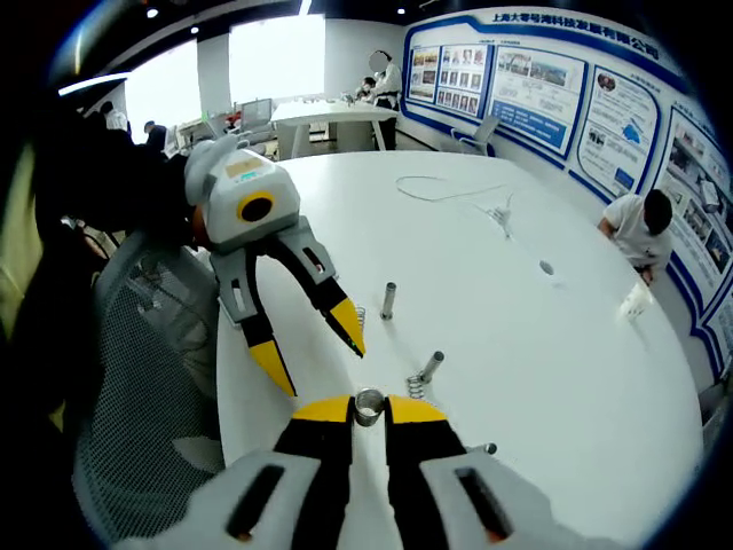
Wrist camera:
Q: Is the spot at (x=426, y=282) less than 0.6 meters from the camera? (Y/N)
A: Y
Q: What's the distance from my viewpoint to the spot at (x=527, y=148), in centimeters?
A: 178.1 centimeters
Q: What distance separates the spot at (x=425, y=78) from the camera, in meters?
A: 2.835 meters
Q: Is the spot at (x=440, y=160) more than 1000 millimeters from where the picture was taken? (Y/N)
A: N
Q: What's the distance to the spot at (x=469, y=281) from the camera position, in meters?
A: 0.366 meters
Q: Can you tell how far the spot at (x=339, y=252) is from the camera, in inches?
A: 15.6 inches
